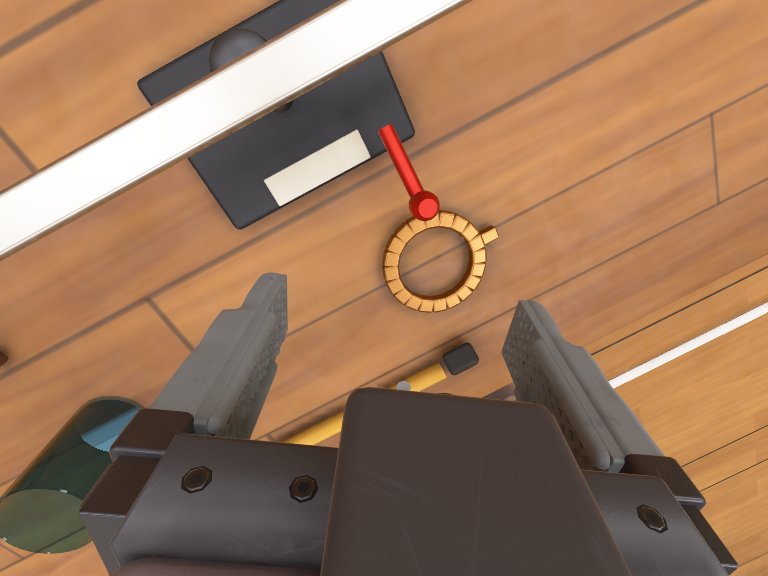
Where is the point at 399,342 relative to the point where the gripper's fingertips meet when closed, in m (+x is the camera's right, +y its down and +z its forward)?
(0.010, 0.049, 0.251)

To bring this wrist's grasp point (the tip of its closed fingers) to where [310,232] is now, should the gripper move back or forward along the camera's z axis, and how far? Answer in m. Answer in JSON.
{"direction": "forward", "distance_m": 0.190}

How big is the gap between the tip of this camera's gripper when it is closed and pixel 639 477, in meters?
0.099

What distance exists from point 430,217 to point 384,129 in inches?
2.81

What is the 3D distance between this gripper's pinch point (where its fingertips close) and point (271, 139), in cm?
22.0

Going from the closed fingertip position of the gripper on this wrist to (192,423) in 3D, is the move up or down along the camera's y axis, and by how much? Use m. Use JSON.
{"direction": "down", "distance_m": 0.019}

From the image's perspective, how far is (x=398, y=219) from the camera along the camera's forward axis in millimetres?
357

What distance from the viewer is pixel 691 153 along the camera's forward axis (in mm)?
378

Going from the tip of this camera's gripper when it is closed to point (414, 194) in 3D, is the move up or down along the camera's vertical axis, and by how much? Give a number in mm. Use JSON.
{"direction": "up", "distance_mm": 81}

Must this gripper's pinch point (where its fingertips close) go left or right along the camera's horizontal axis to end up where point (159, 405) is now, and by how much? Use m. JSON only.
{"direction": "left", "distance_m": 0.059}

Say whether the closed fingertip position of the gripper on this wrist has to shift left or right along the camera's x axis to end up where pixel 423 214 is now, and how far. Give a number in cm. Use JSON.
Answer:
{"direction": "right", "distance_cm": 2.2}

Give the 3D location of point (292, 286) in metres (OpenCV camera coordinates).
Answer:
(-0.090, -0.001, 0.366)

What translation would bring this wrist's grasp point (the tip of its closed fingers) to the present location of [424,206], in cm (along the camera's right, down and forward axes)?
(2.3, -7.0, 11.0)

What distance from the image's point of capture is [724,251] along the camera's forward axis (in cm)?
43.1

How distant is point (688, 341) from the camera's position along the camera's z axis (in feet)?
4.844

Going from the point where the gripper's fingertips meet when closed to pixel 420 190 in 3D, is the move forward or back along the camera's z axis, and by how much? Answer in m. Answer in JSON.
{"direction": "forward", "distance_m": 0.119}

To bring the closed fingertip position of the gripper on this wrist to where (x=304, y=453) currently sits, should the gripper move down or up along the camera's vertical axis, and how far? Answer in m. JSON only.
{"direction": "down", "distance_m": 0.019}

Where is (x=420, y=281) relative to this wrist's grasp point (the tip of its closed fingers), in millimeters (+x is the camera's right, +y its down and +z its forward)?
(31, -18, 227)
